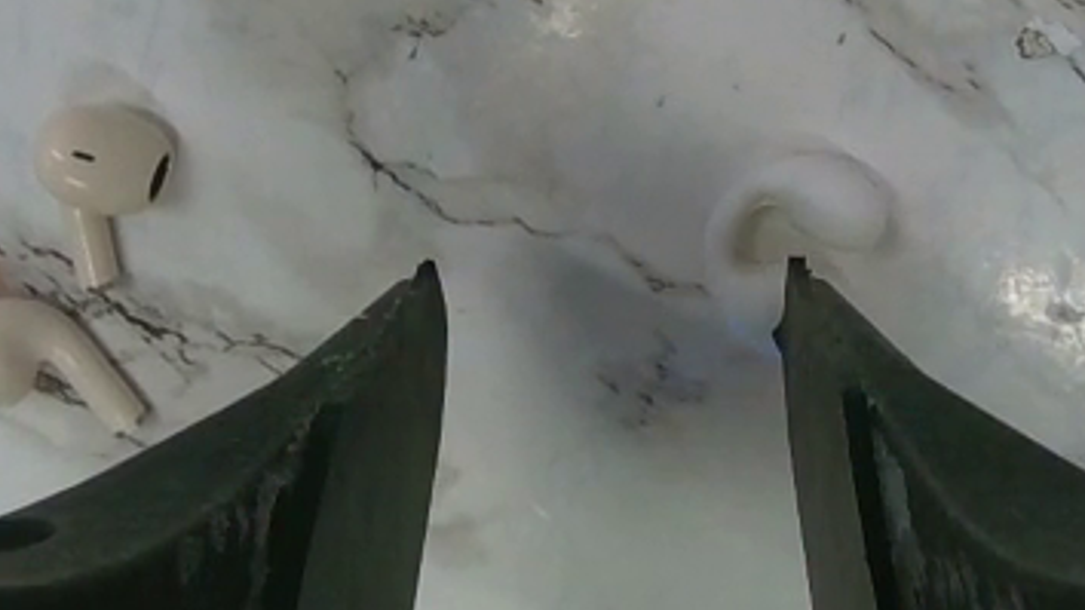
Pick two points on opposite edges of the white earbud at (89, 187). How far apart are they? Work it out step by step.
True size: about 1.5 cm
Edge pixels: (37, 160), (135, 211)
Size in pixels = sqrt((135 - 37)^2 + (211 - 160)^2) = 110 px
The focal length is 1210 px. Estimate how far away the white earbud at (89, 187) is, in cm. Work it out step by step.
Distance from the camera = focal length * true size / size in pixels = 1210 * 1.5 / 110 = 16.5 cm
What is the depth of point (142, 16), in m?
0.172
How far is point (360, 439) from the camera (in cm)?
10.6
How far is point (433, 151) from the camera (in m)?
0.171
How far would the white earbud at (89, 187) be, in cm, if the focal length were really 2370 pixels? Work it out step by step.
Distance from the camera = focal length * true size / size in pixels = 2370 * 1.5 / 110 = 32.3 cm
